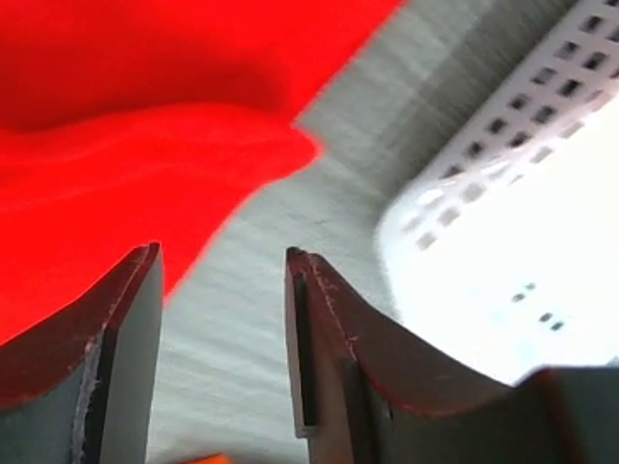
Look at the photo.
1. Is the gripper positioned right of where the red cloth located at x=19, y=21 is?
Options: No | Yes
Yes
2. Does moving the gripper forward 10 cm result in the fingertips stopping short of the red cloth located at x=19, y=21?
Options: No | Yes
No
